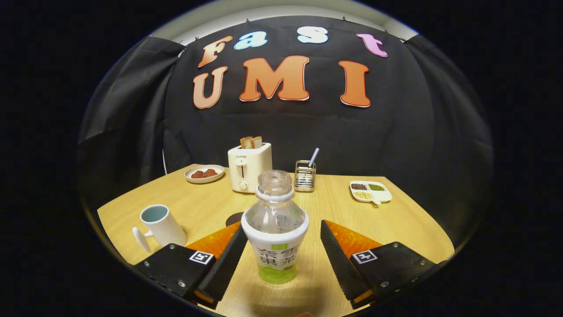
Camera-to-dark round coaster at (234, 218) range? 12.4 inches
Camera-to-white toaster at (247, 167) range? 16.7 inches
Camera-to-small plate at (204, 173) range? 21.4 inches
